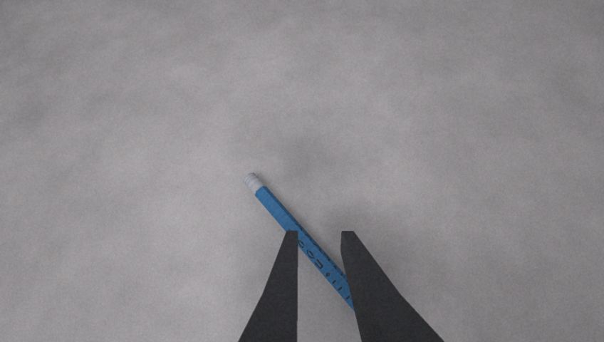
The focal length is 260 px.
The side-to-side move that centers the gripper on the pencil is 0.6 centimetres to the left.
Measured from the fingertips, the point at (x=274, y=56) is 19.4 centimetres away.
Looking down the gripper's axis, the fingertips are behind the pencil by 4.2 centimetres.
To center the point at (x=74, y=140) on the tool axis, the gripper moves 20.2 centimetres to the left and 2.8 centimetres up.
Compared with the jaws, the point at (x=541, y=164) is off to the right.
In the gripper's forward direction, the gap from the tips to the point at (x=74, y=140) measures 11.5 centimetres.
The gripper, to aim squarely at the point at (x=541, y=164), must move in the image up.
